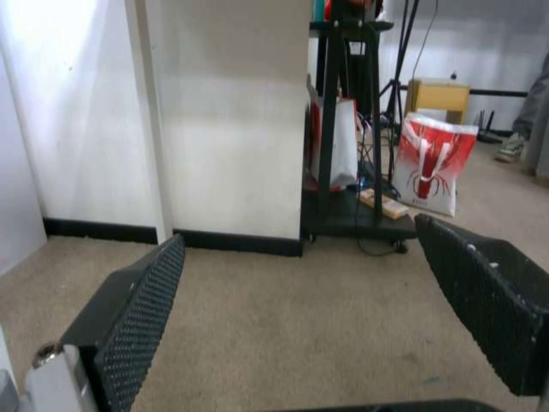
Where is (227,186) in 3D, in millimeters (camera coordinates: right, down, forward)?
(-157, -57, 899)

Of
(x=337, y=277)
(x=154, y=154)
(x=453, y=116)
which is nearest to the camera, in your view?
(x=154, y=154)

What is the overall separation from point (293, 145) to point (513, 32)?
295.0 centimetres

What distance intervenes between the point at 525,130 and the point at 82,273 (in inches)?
111.94

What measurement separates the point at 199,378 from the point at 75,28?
2.622ft

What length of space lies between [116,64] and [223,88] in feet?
1.054

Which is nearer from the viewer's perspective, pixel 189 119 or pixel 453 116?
pixel 189 119

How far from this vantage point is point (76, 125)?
86.8 centimetres

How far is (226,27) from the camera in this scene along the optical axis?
756 millimetres

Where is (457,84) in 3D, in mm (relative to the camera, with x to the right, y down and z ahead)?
(1285, -673, 1963)

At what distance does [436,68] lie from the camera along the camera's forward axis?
8.863 feet

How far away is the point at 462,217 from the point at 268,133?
1008 millimetres

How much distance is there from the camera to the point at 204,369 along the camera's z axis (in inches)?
23.80

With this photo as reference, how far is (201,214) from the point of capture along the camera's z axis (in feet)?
3.070

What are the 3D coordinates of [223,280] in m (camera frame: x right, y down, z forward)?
(-0.159, 0.157, 0.841)

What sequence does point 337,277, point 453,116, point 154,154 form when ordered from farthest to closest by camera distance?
point 453,116 > point 337,277 > point 154,154

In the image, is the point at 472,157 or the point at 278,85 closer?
the point at 278,85

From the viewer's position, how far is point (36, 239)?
0.926 meters

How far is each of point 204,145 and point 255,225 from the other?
0.256m

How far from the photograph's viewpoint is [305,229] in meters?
0.989

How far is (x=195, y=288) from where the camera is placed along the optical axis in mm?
810

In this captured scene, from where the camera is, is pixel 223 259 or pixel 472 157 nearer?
pixel 223 259

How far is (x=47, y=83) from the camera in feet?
2.731
